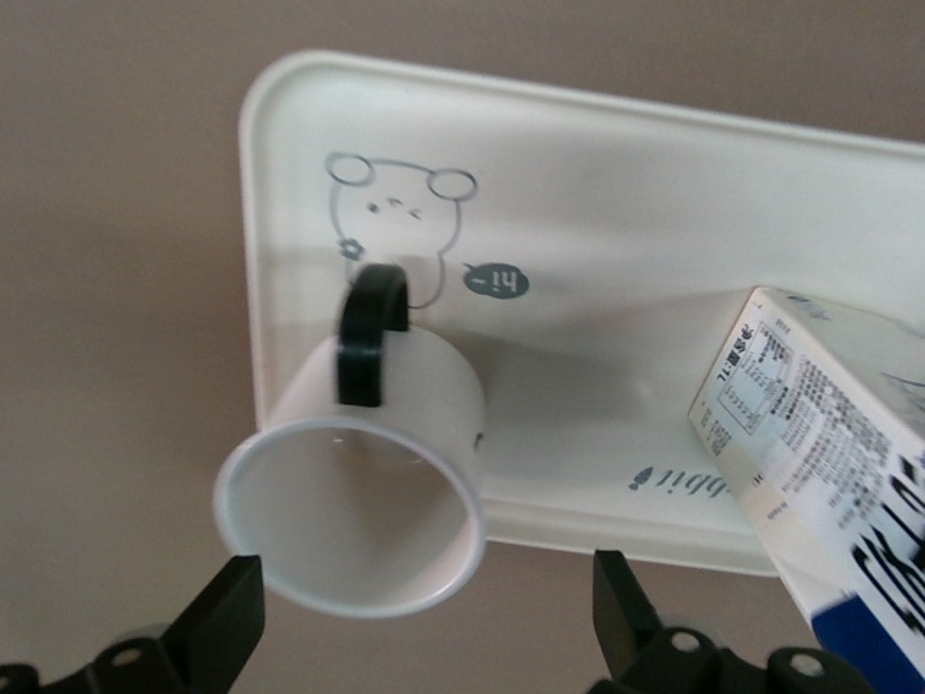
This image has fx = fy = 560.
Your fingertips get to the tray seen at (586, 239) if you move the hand 0.059 m right, 0.103 m up and 0.076 m forward.
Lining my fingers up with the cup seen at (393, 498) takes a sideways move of 0.025 m left.
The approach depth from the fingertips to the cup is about 0.102 m.
